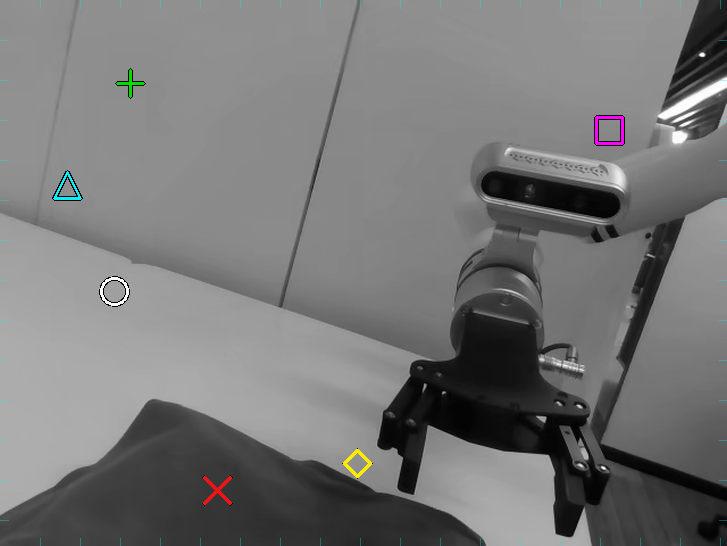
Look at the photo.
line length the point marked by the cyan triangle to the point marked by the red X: 71.8 cm.
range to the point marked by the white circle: 79.7 cm.
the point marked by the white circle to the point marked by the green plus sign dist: 32.0 cm.
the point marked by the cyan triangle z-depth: 99.4 cm.
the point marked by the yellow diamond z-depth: 53.4 cm.
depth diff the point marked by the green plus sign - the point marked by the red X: 53.9 cm.
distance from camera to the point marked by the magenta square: 83.0 cm.
